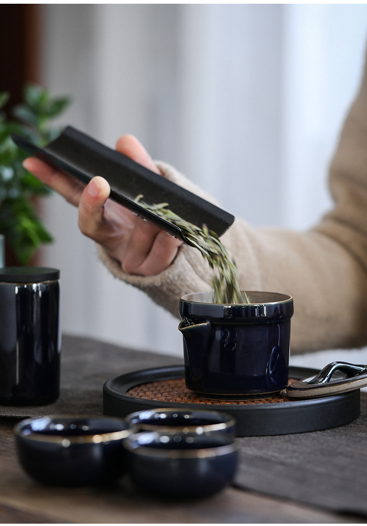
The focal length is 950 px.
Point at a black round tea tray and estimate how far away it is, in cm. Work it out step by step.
Location: (244, 412)
Edges: (103, 388), (356, 416)
Apparent span = sqrt((356 - 103)^2 + (416 - 388)^2) = 255 px
Physical span: about 18.2 cm
Distance from the camera = focal length * physical span / apparent span = 950 * 18.2 / 255 = 67.8 cm
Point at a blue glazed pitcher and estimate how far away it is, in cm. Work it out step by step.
Location: (236, 345)
Edges: (184, 351), (289, 339)
Apparent span = sqrt((289 - 184)^2 + (351 - 339)^2) = 106 px
Physical span: about 7.7 cm
Distance from the camera = focal length * physical span / apparent span = 950 * 7.7 / 106 = 69.0 cm
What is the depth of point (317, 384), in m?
0.686
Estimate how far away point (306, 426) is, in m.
0.666
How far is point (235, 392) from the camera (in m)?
0.687
